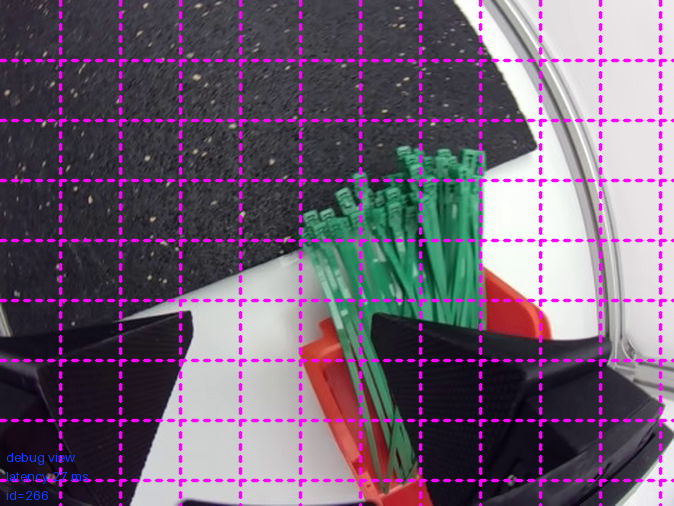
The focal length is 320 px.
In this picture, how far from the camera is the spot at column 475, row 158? roughly 19.4 cm
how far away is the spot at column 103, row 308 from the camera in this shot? roughly 20.1 cm
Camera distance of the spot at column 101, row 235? roughly 20.2 cm
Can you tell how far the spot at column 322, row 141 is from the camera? roughly 24.6 cm
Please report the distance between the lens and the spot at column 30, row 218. roughly 18.1 cm
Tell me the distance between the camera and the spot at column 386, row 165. roughly 25.9 cm
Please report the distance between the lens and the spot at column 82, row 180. roughly 19.6 cm
